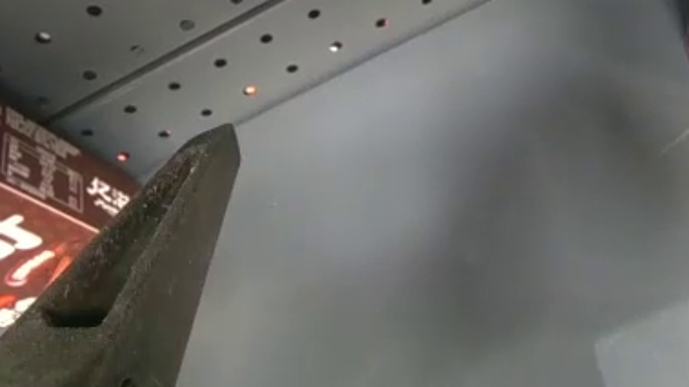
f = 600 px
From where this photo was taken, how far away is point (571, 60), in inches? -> 9.9
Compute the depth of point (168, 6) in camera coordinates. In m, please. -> 0.245
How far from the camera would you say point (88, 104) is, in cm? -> 27.5
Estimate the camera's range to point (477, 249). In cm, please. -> 23.3
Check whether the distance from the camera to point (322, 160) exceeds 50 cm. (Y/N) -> N.
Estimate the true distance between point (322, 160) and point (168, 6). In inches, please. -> 3.5
